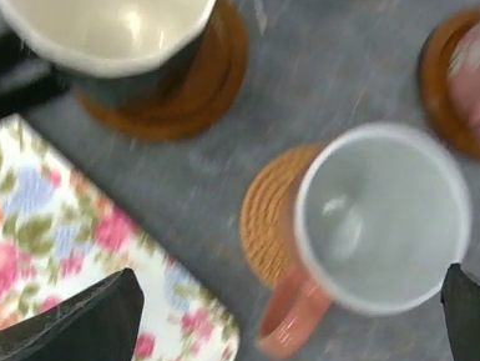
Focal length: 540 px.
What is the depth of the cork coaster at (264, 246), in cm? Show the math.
Physical size ≈ 7.9 cm
Opposite edges: (254, 272), (289, 150)
Size in the image = √((289 - 254)² + (272 - 150)²) = 127 px
Distance from the camera = focal length · physical size / size in the image = 540 · 7.9 / 127 = 33.6 cm
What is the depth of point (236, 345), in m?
0.32
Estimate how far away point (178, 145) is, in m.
0.32
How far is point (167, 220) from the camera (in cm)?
32.0
